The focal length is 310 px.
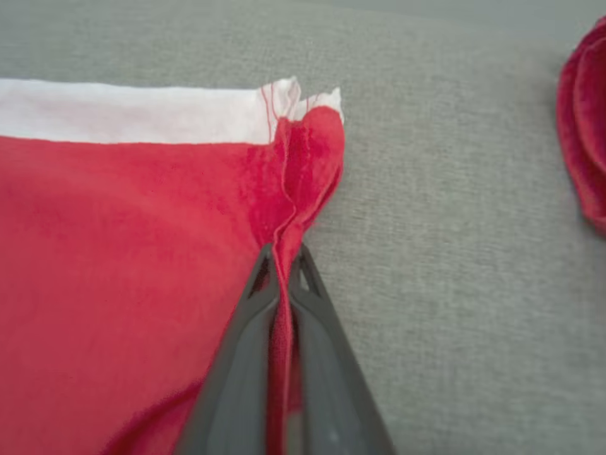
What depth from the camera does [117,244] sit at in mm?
100

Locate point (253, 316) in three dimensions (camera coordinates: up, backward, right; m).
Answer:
(-0.021, -0.073, -0.012)

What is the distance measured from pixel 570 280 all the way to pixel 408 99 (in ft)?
0.32

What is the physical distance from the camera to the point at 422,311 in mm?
105

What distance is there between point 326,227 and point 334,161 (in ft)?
0.08

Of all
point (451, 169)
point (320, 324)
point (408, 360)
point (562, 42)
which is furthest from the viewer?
point (562, 42)

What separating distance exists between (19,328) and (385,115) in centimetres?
16.0

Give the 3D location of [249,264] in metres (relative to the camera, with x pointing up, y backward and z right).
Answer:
(-0.012, -0.101, -0.018)

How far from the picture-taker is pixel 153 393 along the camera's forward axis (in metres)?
0.08

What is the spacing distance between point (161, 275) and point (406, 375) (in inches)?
3.23

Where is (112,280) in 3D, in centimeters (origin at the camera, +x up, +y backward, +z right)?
(-1.8, -9.6, -6.2)

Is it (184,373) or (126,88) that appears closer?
(184,373)

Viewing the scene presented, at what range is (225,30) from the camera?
0.563 ft

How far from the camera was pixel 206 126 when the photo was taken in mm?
129

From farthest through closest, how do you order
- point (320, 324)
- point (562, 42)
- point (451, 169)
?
point (562, 42)
point (451, 169)
point (320, 324)

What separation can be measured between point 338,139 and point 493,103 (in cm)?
9.1

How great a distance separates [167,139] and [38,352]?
88mm

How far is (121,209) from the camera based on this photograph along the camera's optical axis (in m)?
0.10

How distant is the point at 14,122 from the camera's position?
4.80 inches

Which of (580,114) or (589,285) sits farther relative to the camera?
(580,114)

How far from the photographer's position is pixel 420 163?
13.3 centimetres

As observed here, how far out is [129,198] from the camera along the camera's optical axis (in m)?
0.11

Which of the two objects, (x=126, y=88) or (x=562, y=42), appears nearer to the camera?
(x=126, y=88)
